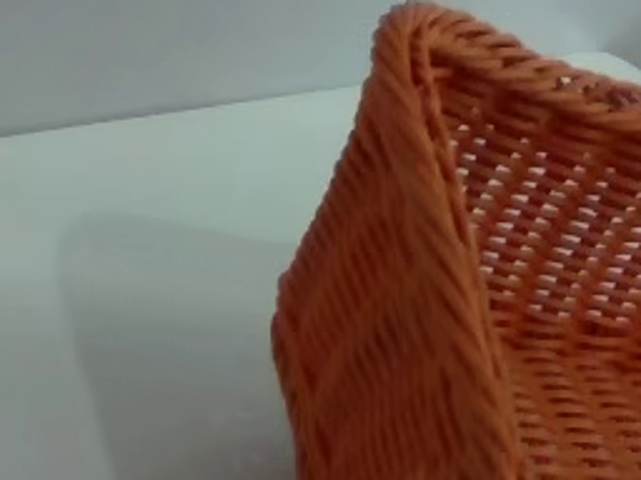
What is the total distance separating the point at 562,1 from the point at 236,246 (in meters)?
0.279

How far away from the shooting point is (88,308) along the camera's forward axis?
44.1 cm

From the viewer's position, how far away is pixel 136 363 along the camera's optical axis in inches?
17.09

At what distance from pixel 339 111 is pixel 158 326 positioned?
19.2cm

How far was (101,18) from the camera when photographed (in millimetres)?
461

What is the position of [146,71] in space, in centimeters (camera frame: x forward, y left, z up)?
(50.4, 5.8, 5.6)

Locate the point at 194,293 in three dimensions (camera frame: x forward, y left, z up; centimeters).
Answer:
(47.4, 3.9, -1.7)

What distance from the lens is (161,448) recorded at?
41.2 cm

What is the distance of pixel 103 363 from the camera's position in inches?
16.79

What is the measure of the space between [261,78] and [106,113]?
0.081 meters

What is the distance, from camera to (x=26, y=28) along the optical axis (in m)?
0.436

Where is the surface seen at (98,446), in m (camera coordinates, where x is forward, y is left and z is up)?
(0.400, 0.058, -0.055)

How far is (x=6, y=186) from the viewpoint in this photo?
0.463 m

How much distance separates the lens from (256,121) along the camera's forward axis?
0.577 meters

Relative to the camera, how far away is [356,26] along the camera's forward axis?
590mm
